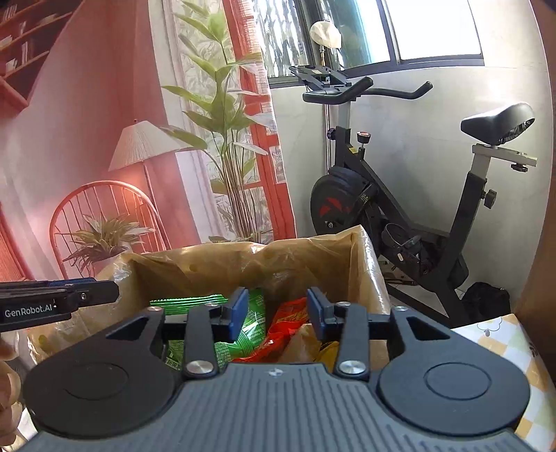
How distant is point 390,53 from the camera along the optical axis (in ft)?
3.159

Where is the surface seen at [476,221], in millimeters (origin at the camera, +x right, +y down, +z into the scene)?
(806, -34, 819)

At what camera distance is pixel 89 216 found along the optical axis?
65.4cm

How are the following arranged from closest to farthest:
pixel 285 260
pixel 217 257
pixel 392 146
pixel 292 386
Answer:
pixel 292 386 < pixel 285 260 < pixel 217 257 < pixel 392 146

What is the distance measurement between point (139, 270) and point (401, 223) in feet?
2.771

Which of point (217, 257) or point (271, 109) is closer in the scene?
point (217, 257)

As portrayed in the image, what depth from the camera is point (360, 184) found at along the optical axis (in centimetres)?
97.6

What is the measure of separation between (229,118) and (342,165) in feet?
1.682

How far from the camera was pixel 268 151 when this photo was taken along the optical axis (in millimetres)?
921

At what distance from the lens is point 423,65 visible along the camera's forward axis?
0.789 metres

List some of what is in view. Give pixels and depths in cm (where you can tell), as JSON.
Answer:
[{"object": "black exercise bike", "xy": [400, 208], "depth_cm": 86.8}, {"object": "checked tablecloth", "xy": [514, 341]}]

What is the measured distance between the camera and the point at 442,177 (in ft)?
2.960

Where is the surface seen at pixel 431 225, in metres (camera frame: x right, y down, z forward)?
(0.709, -0.021, 1.036)

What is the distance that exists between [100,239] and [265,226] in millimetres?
606

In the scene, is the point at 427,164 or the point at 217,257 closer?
the point at 217,257

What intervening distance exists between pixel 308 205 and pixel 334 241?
1217 mm

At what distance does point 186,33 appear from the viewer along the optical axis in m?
0.635

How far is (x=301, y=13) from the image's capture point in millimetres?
1208
